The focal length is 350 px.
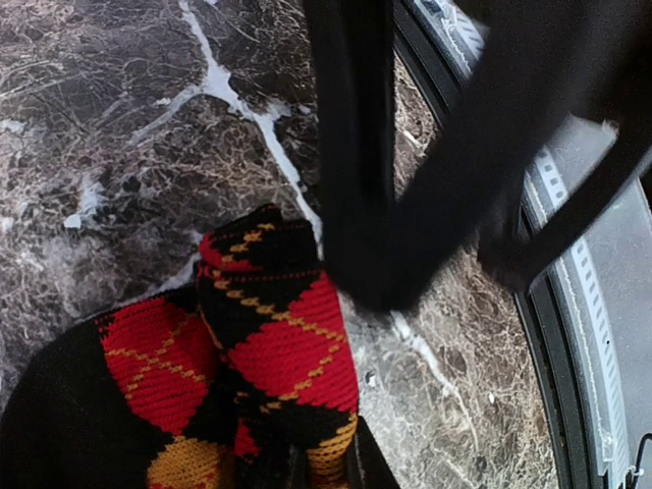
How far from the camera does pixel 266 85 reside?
13.5cm

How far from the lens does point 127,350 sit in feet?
0.255

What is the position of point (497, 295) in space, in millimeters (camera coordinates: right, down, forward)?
(91, 25, 160)

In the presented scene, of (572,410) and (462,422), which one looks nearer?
(462,422)

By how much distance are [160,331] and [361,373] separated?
0.070m

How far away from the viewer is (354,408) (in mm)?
77

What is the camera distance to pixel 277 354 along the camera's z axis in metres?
0.070

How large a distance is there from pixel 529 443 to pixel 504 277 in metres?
0.131

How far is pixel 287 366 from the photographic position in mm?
71

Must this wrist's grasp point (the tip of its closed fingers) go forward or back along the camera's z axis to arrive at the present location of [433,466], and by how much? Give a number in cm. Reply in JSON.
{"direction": "forward", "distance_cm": 2.7}

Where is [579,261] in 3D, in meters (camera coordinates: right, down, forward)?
(0.193, 0.011, 0.209)

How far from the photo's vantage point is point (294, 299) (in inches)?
2.90

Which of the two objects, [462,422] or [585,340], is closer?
[462,422]

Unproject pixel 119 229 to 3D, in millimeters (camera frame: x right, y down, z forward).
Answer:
(-62, -5, 97)

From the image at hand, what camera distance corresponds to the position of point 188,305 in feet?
0.289

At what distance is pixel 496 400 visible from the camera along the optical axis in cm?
14.3

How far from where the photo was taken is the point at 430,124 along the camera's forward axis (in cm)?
17.4

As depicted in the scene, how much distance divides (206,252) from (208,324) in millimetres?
16

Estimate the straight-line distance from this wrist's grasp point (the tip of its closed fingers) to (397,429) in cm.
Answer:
4.1

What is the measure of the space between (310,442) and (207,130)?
106mm

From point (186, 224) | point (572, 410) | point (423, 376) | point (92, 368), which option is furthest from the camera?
point (572, 410)

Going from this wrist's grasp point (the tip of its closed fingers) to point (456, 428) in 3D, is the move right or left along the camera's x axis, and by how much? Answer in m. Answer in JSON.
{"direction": "right", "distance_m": 0.058}

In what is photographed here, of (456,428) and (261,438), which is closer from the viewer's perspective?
(261,438)

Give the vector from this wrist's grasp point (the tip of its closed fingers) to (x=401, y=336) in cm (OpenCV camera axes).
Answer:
(3.0, -1.9, 3.7)

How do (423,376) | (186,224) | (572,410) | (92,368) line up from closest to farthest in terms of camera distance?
1. (92,368)
2. (186,224)
3. (423,376)
4. (572,410)

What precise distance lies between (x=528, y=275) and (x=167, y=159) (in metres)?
0.118

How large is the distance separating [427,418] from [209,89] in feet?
0.514
